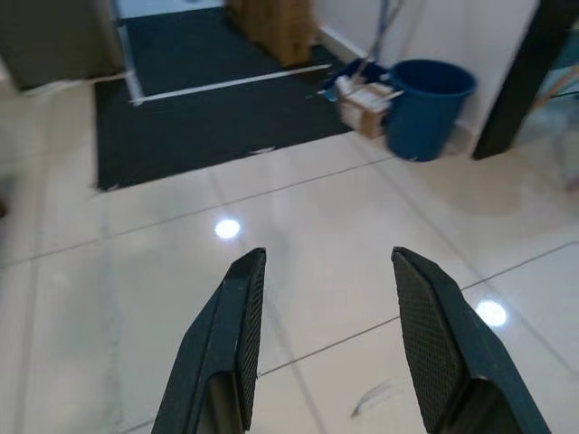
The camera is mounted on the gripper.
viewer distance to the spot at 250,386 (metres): 0.079
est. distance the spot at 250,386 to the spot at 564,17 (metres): 1.230
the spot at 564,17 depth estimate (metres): 0.936
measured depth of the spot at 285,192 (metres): 1.100
